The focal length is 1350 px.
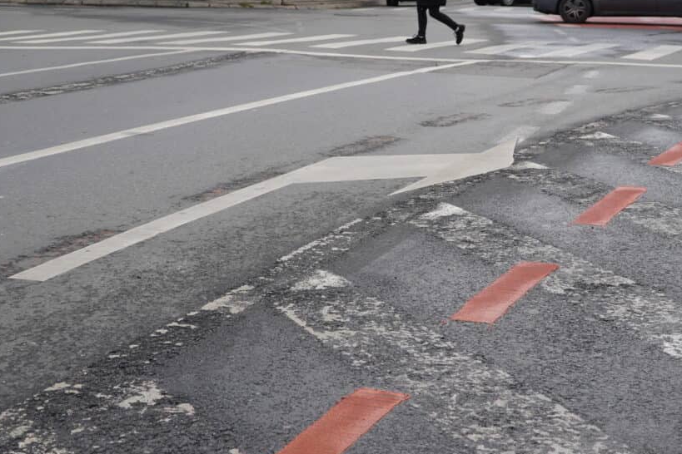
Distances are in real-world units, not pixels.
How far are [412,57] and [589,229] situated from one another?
35.6 ft

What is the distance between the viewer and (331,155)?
951cm

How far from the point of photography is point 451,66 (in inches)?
649

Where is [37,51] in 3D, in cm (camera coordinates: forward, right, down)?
(1834, -410, -238)

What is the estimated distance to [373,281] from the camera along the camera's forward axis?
596cm

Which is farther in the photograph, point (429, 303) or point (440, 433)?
point (429, 303)

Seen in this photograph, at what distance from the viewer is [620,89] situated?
1412cm

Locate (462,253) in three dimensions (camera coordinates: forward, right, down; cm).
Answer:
(652, 59, 13)

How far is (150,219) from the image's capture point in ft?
23.8

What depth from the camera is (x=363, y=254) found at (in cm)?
647

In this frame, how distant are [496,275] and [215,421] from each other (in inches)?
88.3

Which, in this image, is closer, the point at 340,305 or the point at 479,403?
the point at 479,403

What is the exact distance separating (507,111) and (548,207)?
176 inches

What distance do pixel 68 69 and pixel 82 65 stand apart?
1.91 feet

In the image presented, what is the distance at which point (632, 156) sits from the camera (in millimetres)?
9553

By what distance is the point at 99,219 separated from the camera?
7252mm

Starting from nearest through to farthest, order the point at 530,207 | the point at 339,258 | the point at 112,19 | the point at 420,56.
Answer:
1. the point at 339,258
2. the point at 530,207
3. the point at 420,56
4. the point at 112,19

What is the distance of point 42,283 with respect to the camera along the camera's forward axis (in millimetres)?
5919

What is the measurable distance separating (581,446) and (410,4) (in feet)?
151

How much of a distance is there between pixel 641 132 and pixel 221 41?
10.7 metres

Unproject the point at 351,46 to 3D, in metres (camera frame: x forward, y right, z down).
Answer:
(19.86, 0.16, -2.67)

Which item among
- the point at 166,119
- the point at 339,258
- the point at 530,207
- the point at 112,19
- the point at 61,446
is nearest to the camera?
the point at 61,446

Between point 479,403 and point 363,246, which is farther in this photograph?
point 363,246
